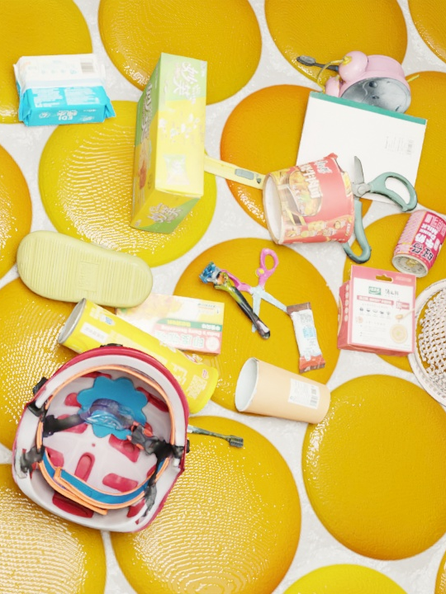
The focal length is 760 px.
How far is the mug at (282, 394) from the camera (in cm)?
109.1
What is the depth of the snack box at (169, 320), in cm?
109.0
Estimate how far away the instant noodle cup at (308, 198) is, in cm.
114.9
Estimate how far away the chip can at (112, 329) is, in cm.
102.5
